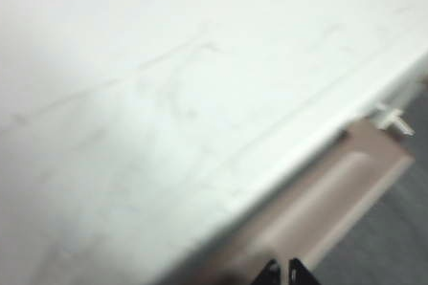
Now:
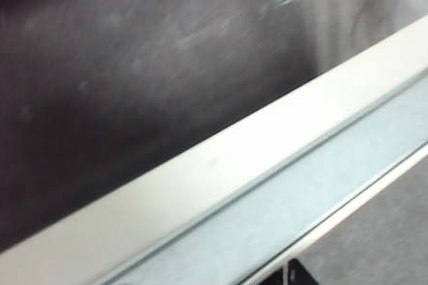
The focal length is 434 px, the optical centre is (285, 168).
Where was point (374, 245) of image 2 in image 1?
out of view
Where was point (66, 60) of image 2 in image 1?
out of view
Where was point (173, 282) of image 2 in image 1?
out of view
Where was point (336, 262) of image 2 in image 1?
out of view
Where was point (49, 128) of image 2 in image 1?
out of view
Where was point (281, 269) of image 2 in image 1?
on the gripper
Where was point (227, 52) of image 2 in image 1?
out of view
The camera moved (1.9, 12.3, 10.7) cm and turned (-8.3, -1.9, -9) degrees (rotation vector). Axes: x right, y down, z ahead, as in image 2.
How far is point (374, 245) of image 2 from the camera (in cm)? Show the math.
Same point in image 1: out of view, so can't triangulate
Depth by eye ~ 21.8 cm
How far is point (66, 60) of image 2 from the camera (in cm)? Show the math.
Same point in image 1: out of view, so can't triangulate
Depth by eye ~ 19.8 cm
